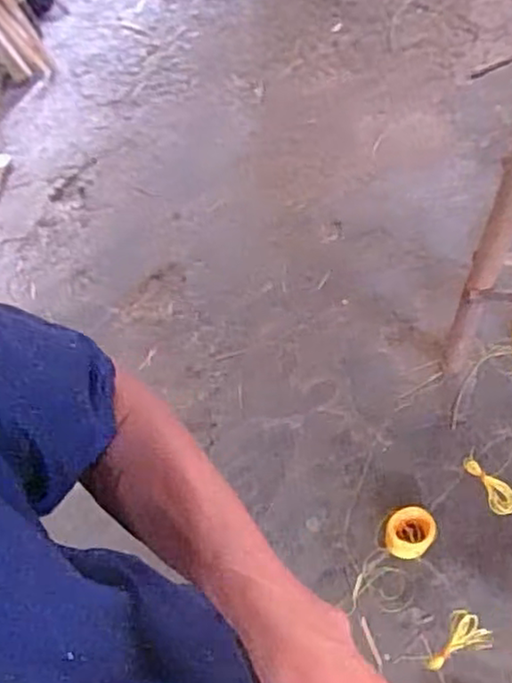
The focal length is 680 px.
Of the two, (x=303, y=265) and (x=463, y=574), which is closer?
(x=463, y=574)

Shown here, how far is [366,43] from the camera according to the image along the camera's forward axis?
2.345 metres

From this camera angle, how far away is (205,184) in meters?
2.088

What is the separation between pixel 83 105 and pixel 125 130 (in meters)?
0.232

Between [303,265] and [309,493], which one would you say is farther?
[303,265]

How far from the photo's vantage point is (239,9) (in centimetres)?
257.2

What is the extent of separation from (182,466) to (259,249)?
1.553 metres

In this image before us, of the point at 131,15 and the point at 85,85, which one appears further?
the point at 131,15

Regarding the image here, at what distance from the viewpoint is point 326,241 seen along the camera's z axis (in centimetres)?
190.8

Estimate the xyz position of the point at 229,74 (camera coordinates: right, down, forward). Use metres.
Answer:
(-0.074, -0.841, 2.314)

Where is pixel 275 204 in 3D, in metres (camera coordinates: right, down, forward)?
(0.064, -0.385, 2.018)

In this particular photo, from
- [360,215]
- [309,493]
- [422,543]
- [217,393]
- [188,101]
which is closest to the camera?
[422,543]

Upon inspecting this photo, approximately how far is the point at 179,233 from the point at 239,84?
0.598 m

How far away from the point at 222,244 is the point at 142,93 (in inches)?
27.37

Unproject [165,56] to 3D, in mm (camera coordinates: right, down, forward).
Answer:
(-287, -929, 2429)

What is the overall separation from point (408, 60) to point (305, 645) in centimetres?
225.6

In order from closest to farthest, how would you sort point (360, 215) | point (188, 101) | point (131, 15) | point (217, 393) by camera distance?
point (217, 393), point (360, 215), point (188, 101), point (131, 15)

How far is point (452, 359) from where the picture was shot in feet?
5.267

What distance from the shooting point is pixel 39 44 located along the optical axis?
8.018 ft

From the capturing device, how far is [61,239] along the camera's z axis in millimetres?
2031

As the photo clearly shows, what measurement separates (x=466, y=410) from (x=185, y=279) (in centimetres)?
82.0

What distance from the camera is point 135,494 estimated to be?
0.398 metres

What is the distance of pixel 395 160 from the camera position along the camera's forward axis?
205.3 cm
